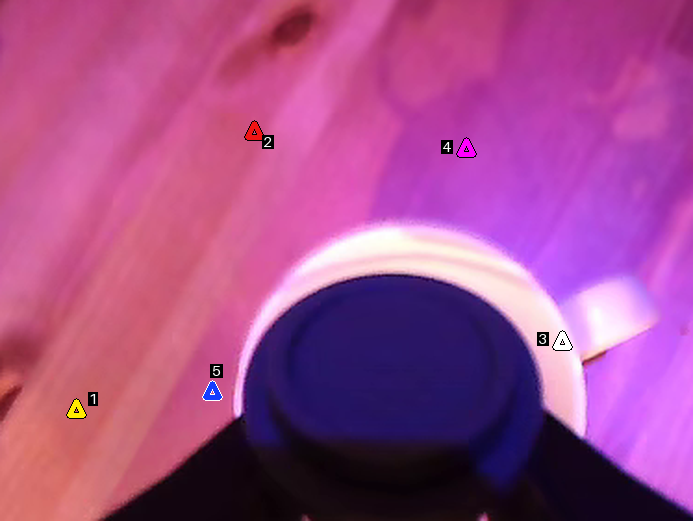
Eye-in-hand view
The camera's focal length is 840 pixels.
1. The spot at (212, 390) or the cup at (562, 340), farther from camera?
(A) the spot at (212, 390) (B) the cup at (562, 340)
A
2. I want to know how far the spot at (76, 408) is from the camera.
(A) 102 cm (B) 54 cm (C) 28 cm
C
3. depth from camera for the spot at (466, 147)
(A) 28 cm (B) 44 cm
A
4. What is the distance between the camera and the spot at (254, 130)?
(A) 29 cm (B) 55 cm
A
